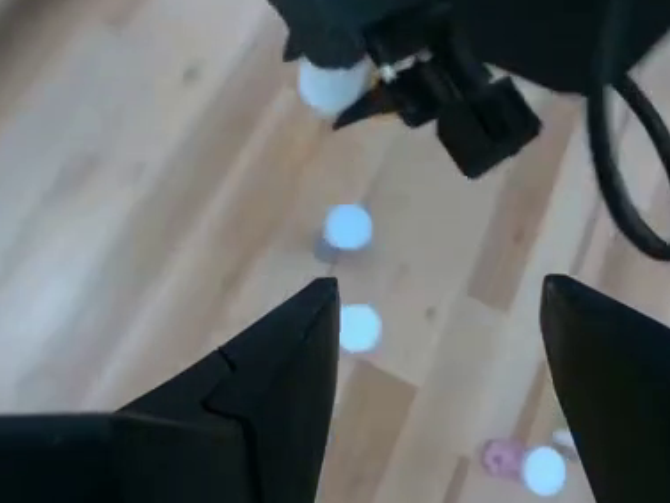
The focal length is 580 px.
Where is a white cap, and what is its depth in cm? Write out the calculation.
Pixel: (546, 470)
Opposite edges: (521, 471), (566, 471)
Apparent size = 566 - 521 = 45 px
True size ~ 2.7 cm
Distance = focal length * true size / apparent size = 580 * 2.7 / 45 = 34.8 cm
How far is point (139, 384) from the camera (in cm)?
33.5
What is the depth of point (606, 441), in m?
0.081
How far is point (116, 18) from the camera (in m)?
0.388
